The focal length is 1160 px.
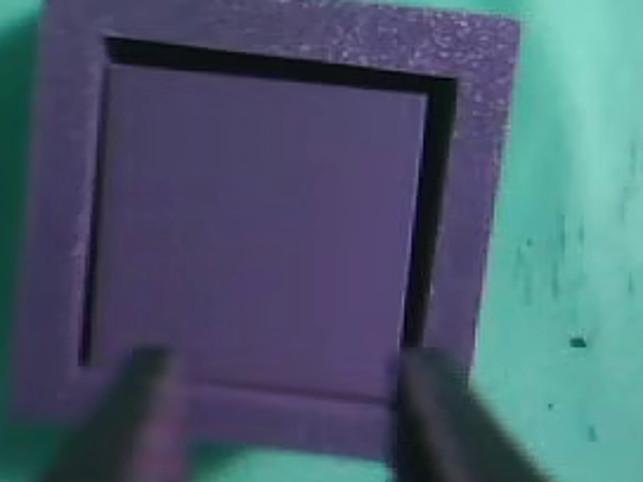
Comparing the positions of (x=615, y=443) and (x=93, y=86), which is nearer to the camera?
(x=93, y=86)

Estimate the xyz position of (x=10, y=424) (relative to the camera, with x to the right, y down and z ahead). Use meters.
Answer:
(-0.077, 0.045, 0.293)

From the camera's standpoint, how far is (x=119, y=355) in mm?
210

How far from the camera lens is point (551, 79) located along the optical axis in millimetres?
273

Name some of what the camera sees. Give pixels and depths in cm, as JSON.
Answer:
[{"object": "cube block", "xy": [261, 249], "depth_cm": 20.5}, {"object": "box", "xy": [265, 199], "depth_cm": 20.3}]

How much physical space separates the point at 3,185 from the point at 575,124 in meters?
0.138

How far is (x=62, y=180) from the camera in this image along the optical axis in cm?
19.9

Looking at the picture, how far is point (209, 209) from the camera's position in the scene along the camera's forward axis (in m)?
0.203

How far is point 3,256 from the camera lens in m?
0.283

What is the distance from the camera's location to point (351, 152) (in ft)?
0.657

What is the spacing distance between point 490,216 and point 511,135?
0.077m

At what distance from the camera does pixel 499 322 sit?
0.288 m

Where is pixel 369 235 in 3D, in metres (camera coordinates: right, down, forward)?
(0.008, -0.001, 0.204)

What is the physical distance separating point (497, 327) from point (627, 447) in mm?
43

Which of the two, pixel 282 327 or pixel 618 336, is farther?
pixel 618 336

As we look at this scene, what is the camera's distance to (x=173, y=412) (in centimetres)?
10.5
